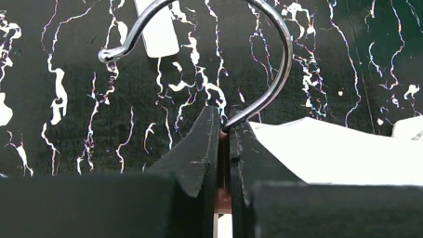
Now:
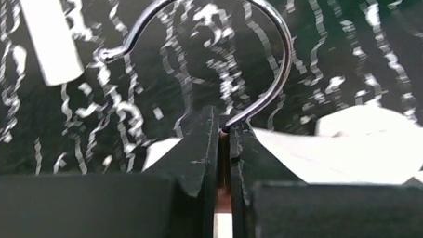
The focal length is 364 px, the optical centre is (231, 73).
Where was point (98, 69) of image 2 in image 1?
[191, 49]
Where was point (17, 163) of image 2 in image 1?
[112, 125]
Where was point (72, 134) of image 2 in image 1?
[163, 105]
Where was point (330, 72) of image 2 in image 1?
[407, 80]
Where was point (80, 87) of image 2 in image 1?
[174, 64]
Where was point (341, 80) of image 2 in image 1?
[417, 89]
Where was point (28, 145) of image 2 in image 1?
[124, 110]
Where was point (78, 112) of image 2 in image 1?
[170, 86]
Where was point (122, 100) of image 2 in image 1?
[208, 82]
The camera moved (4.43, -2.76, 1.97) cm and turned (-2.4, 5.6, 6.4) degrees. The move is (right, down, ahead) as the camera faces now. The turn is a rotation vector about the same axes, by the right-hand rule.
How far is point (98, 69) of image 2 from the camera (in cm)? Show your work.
Same point in image 1: (191, 49)
Lens distortion: small
With the camera's turn undone = (191, 49) rotated by (2.4, -5.6, -6.4) degrees = (151, 40)
Parallax in x = 151 − 98 = 53 px
Pixels from centre = 151 − 231 = -80 px
Depth = (focal length × move right − pixels from centre × move ahead) ÷ parallax = (364 × 4.43 − (-80) × 1.97) ÷ 53 = (1612.52 − (-157.6)) ÷ 53 = 1770.12 ÷ 53 = 33.4 cm
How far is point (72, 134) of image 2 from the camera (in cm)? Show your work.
Same point in image 1: (163, 105)
Lens distortion: small
With the camera's turn undone = (163, 105) rotated by (2.4, -5.6, -6.4) degrees = (129, 100)
Parallax in x = 129 − 72 = 57 px
Pixels from centre = 129 − 231 = -102 px
Depth = (focal length × move right − pixels from centre × move ahead) ÷ parallax = (364 × 4.43 − (-102) × 1.97) ÷ 57 = (1612.52 − (-200.94)) ÷ 57 = 1813.46 ÷ 57 = 31.8 cm
